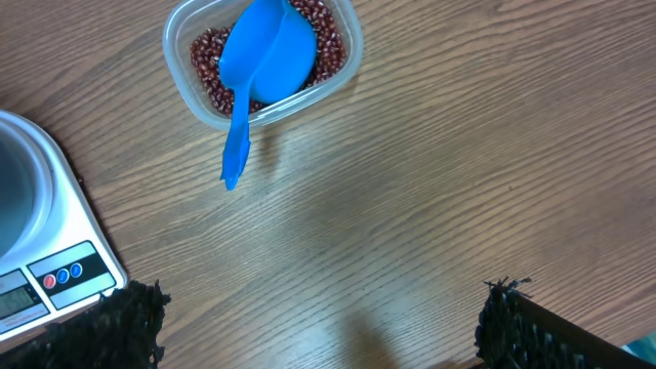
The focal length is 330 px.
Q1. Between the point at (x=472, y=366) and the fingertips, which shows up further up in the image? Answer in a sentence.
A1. In the image, the fingertips appear further up.

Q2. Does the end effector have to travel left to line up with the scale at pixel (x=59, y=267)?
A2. yep

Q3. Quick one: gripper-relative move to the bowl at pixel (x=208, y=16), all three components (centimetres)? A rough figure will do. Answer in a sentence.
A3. Travel 10 centimetres left, 8 centimetres up and 25 centimetres forward.

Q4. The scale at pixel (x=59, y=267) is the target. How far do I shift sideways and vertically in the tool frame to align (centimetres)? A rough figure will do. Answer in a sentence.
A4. Aligning the claw with the scale at pixel (x=59, y=267) in the end effector's frame takes 27 centimetres left and 14 centimetres down.

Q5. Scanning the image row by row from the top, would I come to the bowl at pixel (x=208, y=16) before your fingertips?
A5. Yep.

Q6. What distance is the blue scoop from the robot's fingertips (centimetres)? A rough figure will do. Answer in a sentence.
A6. The gap is 21 centimetres.

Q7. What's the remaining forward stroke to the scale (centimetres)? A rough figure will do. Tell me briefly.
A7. 19 centimetres or so.

